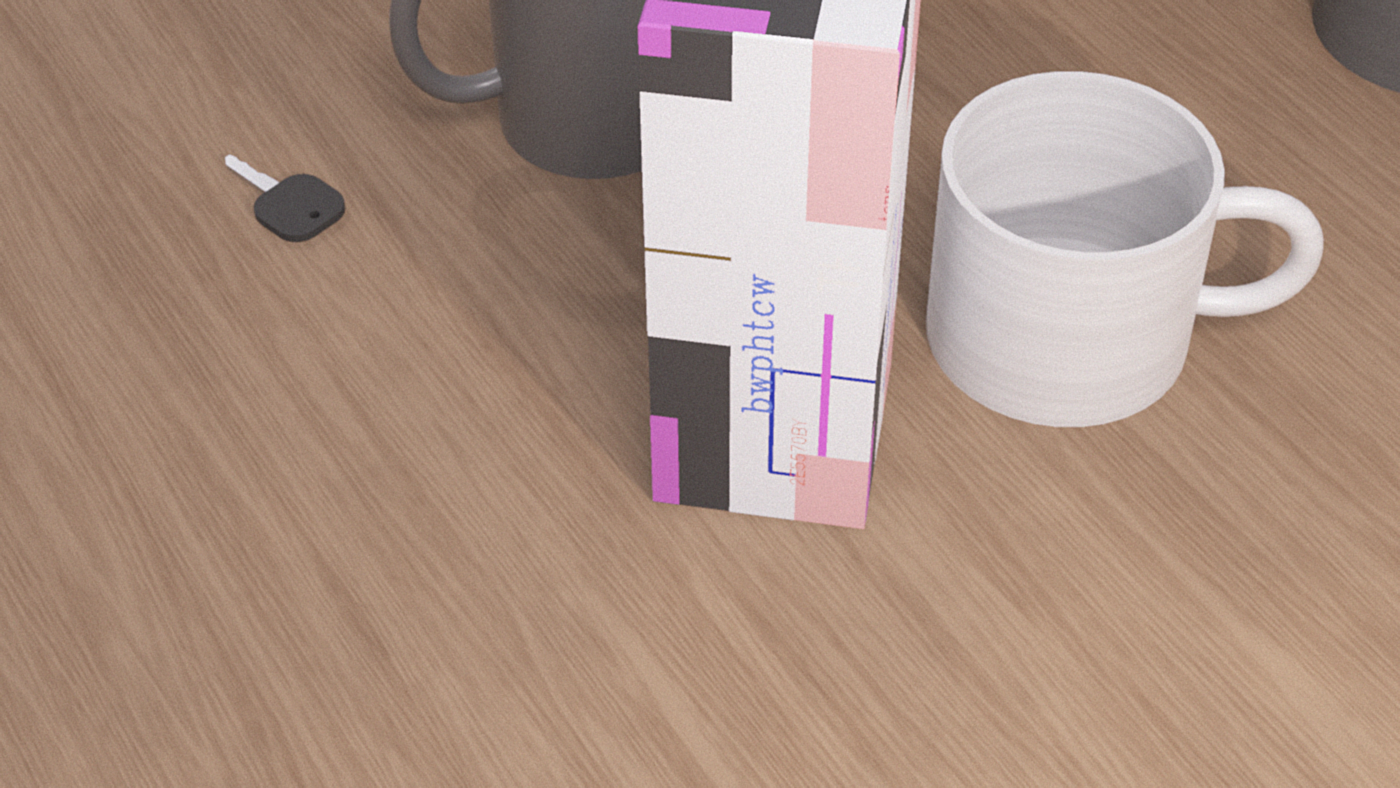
Say the depth of the key at (x=292, y=203).
32.6 in
Is the box at (x=772, y=246) at a shallower depth than the mug at (x=1086, y=196)? (Y/N)
Y
depth of the spot at pixel (x=504, y=389)
30.4 in
What's the depth to the spot at pixel (x=799, y=139)?
24.2 in
Where along the depth axis is the spot at pixel (x=799, y=339), counting from the camera?
26.4 in
How far is the spot at pixel (x=771, y=357) from where the picture was taken?
26.7 in
what is distance of the spot at pixel (x=1010, y=499) to the camera
29.0 in
What's the distance from my viewpoint to the spot at pixel (x=885, y=780)?
26.3 in
